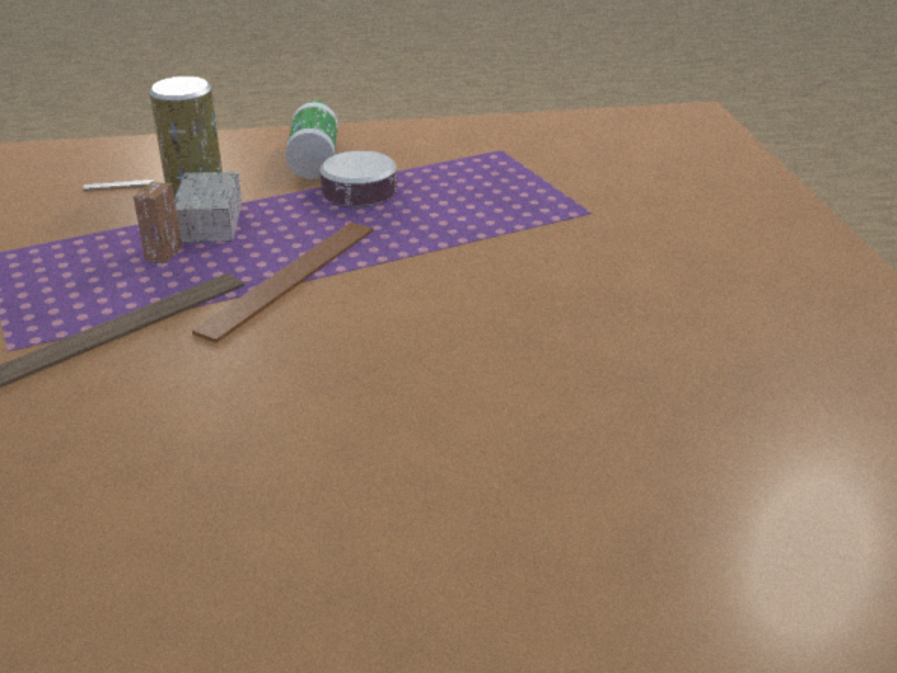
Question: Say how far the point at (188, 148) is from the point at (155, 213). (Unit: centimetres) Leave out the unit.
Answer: 14.6

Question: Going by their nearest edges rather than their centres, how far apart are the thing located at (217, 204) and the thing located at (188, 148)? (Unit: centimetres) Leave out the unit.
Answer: 0.8

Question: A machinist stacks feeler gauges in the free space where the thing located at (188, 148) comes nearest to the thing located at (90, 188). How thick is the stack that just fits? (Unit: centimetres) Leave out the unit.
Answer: 2.0

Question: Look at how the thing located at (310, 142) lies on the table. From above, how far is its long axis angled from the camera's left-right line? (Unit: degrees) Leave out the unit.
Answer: 87

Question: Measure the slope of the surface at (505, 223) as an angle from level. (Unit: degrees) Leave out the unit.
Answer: 0

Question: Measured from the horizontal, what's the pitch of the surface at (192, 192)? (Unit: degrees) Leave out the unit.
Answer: 0

